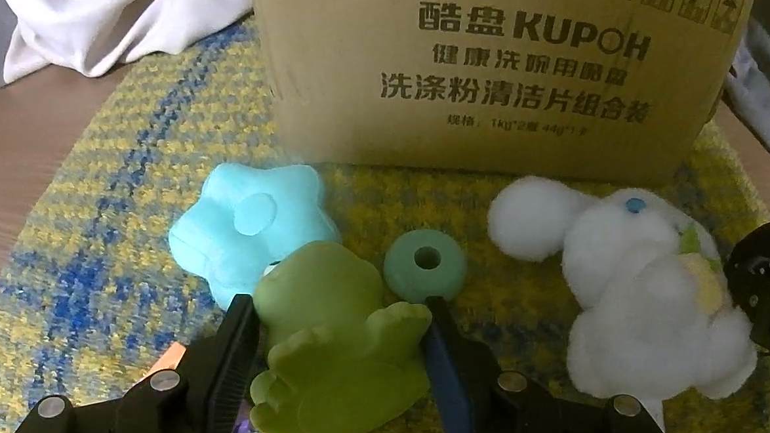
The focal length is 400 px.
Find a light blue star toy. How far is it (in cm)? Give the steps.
Pixel: (249, 217)
Edge pixels: (178, 264), (319, 179)
Apparent span = sqrt((319 - 178)**2 + (264 - 179)**2) = 165 px
True span ~ 7.4 cm
Distance from the camera = focal length * true span / apparent span = 400 * 7.4 / 165 = 17.9 cm
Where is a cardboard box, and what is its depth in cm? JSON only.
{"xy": [446, 16], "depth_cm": 13.8}
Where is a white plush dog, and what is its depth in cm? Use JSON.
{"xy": [657, 330], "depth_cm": 8.4}
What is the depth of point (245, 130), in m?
0.248
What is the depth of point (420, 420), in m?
0.130
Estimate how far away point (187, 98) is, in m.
0.282
